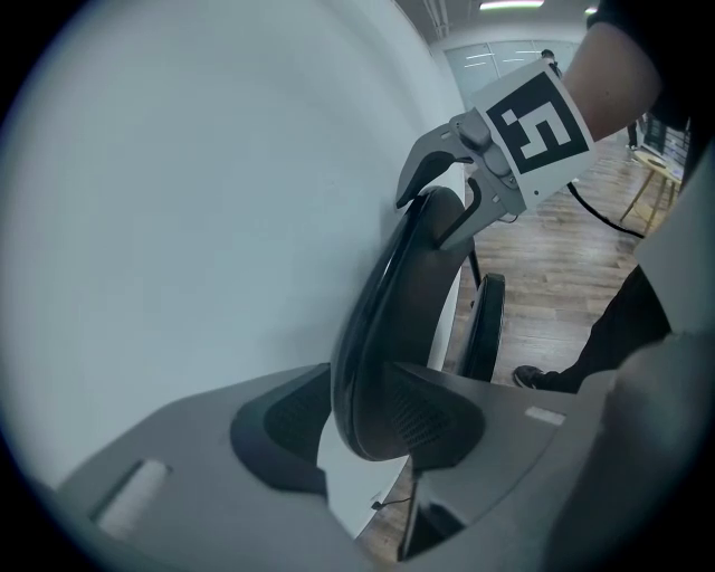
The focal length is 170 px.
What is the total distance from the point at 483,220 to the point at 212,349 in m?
0.223

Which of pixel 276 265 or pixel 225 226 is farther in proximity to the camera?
pixel 276 265

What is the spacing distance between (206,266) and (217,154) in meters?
0.064

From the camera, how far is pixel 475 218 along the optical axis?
0.439 feet

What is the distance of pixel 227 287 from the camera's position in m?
0.080

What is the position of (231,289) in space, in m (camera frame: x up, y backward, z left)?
(-0.005, -0.082, 0.069)

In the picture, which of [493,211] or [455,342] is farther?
[455,342]

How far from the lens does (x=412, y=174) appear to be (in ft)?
0.504

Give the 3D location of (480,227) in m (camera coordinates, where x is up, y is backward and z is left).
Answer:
(0.050, -0.133, -0.117)

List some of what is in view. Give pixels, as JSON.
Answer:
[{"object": "seat", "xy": [484, 325]}]

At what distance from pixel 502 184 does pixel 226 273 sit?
204 millimetres

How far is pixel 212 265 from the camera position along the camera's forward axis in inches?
2.90

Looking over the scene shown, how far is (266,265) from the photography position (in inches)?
3.84

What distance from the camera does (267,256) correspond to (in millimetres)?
98

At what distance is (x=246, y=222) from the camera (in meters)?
0.086

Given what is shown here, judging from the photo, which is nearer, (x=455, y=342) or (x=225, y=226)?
(x=225, y=226)

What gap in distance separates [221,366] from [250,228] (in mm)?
83

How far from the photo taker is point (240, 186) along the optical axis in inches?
3.14
